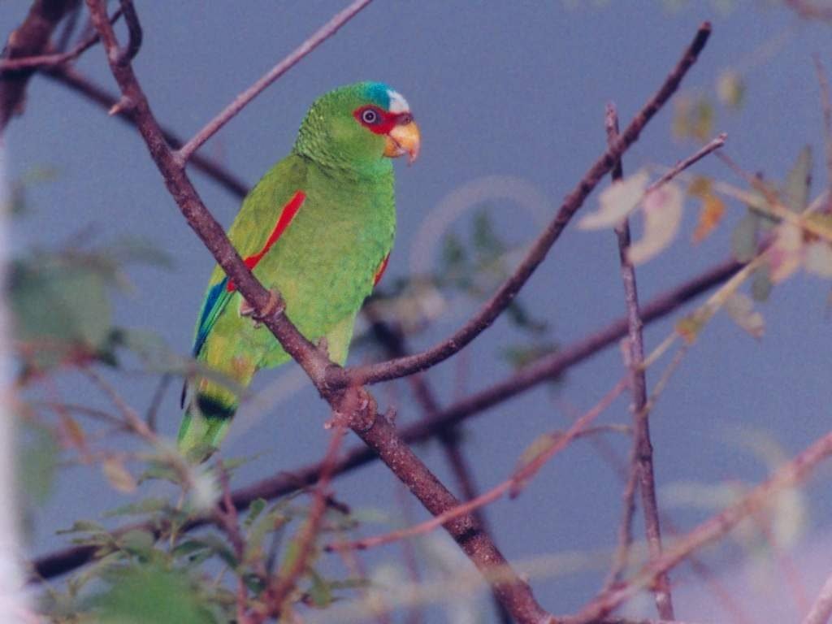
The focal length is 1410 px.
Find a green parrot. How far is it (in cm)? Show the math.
Position in the image: (305, 249)
Endpoints: (188, 455), (391, 89)
Span in pixels = sqrt((391 - 188)**2 + (455 - 89)**2) = 419 px
Physical span ~ 24.0 cm
Distance = focal length * physical span / span in pixels = 1410 * 24.0 / 419 = 80.8 cm
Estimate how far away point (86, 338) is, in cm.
44.2
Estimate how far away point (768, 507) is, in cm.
45.8
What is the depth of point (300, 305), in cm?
79.9
